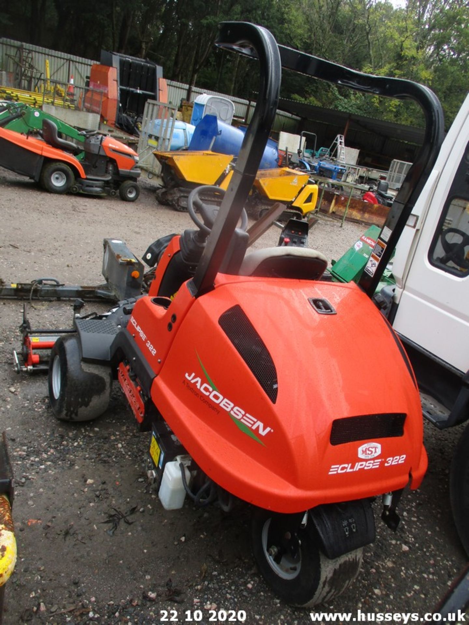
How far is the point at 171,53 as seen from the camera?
31.4 meters

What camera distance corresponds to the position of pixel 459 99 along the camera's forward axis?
28344 millimetres

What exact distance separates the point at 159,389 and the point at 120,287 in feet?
7.97

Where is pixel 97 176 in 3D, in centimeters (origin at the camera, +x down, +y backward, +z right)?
(-246, -880, -248)

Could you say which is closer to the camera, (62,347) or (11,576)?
(11,576)

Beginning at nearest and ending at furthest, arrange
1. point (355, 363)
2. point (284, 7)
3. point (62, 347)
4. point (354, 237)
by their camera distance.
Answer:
point (355, 363)
point (62, 347)
point (354, 237)
point (284, 7)

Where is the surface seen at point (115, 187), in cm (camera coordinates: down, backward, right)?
(-241, -937, -229)

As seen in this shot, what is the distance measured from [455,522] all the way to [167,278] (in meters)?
2.22

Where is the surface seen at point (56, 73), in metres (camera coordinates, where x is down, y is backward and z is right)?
(-9.89, -20.14, -7.38)

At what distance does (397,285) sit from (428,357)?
1.83 feet

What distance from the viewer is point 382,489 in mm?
1805

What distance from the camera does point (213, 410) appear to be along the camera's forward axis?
190 cm

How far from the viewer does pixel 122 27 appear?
26.9 m

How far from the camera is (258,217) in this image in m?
10.4

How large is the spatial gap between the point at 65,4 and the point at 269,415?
32054mm

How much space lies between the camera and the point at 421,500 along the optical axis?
3.08 meters

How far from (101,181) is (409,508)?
25.2 ft

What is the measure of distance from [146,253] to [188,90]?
2142 centimetres

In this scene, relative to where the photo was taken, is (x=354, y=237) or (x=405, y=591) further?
(x=354, y=237)

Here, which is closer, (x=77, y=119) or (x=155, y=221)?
(x=155, y=221)

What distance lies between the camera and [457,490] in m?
2.66

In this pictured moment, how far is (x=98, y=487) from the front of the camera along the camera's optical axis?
2.58m

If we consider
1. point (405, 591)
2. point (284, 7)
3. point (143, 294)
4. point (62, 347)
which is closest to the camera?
point (405, 591)
